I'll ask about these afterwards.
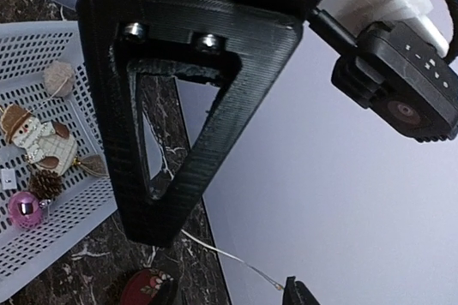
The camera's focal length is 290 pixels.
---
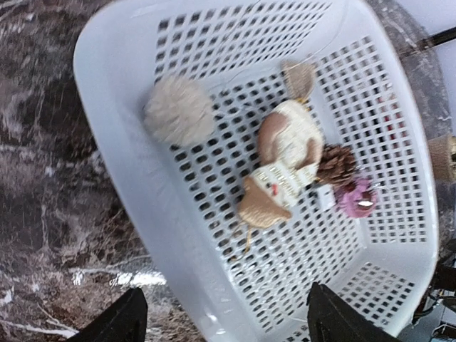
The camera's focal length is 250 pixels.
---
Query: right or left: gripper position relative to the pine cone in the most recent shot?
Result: Left.
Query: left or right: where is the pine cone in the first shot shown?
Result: Left.
